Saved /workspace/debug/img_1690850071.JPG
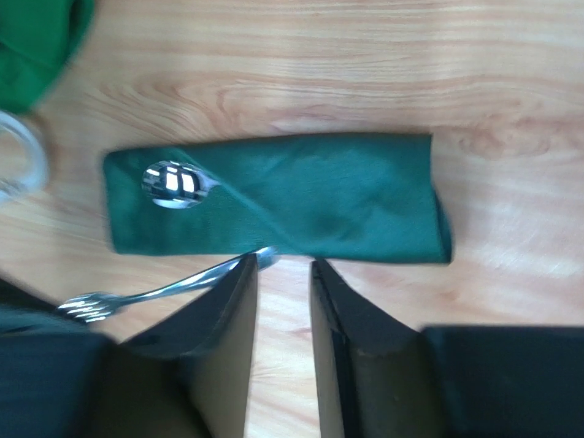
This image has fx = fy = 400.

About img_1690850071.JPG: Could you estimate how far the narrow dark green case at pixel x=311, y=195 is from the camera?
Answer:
263 mm
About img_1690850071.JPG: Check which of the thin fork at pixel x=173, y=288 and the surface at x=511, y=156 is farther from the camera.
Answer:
the thin fork at pixel x=173, y=288
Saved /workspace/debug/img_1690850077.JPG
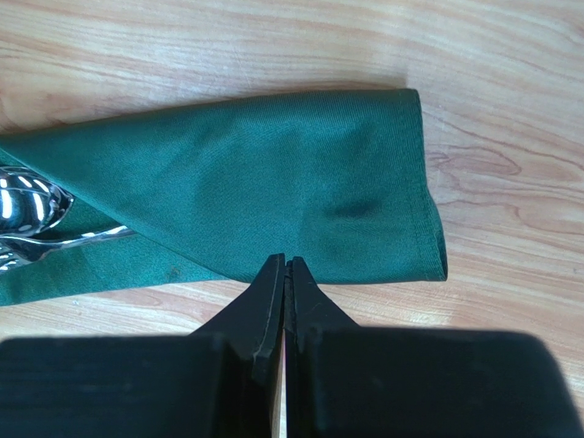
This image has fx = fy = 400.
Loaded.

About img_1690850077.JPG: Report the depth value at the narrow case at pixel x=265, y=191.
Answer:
172 mm
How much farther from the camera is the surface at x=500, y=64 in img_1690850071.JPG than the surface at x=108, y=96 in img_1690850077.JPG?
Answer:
51 mm
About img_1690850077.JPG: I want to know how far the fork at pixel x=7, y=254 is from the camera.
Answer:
194 mm
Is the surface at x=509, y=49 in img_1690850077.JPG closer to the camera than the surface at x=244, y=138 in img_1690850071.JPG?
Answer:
yes
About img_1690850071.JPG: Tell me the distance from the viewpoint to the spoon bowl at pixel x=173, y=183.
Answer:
297 mm
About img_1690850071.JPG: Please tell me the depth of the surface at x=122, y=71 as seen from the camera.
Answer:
315 mm
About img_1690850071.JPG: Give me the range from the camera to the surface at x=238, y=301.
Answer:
100 mm
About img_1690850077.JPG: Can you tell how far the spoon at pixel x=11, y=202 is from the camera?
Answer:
185 mm
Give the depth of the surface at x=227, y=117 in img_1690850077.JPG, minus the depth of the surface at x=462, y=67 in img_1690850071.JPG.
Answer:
-70 mm
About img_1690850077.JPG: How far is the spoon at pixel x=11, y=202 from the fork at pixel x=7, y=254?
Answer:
29 mm
